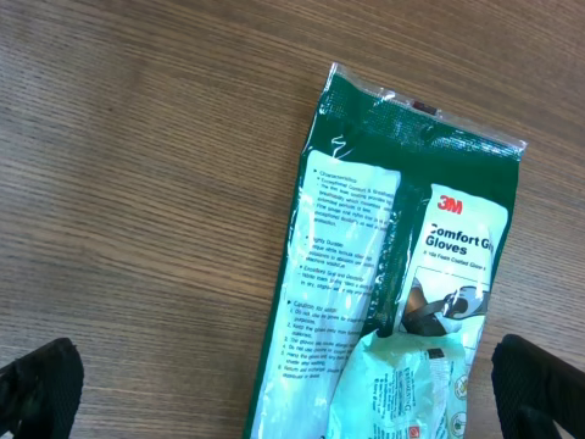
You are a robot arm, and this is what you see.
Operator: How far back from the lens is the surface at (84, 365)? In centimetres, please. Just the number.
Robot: 8.9
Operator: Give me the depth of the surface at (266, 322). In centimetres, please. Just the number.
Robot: 20.8
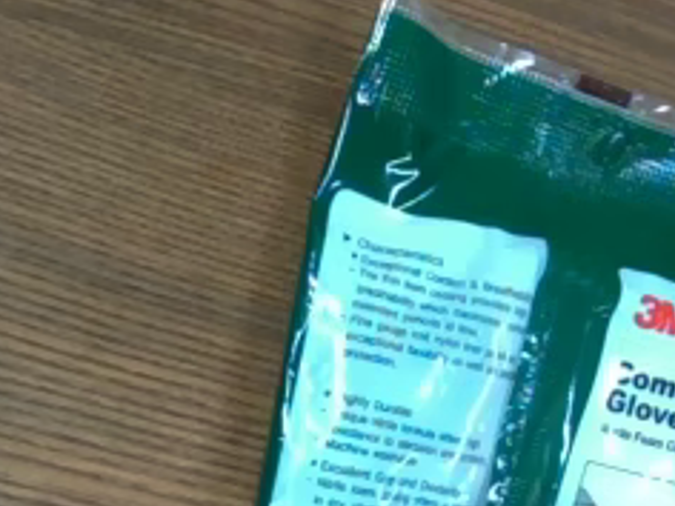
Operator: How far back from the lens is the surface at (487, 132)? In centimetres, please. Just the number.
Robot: 21.3
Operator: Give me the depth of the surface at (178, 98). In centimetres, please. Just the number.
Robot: 20.7
